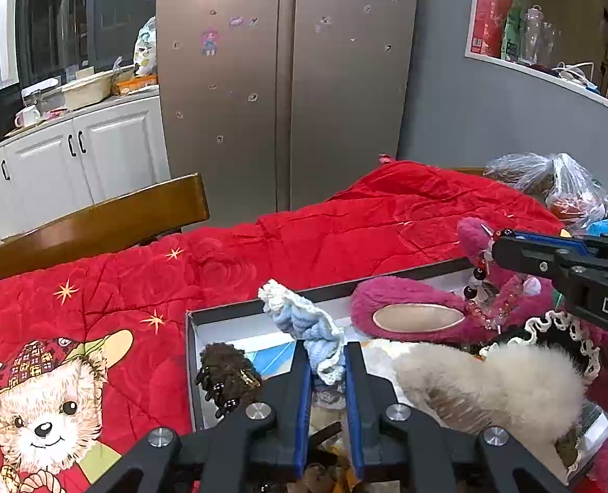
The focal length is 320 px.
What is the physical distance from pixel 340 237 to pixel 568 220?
0.400 m

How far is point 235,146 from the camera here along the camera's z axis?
1.064 metres

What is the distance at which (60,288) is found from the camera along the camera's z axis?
27.0 cm

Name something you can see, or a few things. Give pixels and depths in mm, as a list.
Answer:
- steel double-door fridge [289, 57]: 926 mm

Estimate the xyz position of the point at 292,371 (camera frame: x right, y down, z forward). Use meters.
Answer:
(-0.004, 0.042, 0.100)

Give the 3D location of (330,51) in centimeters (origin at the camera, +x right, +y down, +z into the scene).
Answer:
(8.1, -67.3, 94.2)

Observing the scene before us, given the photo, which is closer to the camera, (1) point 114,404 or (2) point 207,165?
(1) point 114,404

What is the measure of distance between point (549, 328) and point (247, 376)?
15.7 cm

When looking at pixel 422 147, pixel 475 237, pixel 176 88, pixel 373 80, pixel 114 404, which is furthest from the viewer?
pixel 422 147

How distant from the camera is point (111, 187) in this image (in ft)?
4.473

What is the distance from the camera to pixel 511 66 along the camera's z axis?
68.0cm

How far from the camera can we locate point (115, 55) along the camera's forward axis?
128.8 centimetres

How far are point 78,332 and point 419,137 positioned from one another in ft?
4.177

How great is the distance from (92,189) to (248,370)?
1589mm

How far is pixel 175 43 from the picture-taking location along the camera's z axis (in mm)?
784

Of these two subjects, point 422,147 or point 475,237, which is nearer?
point 475,237

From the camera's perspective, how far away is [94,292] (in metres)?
0.272

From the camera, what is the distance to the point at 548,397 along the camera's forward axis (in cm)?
8.9
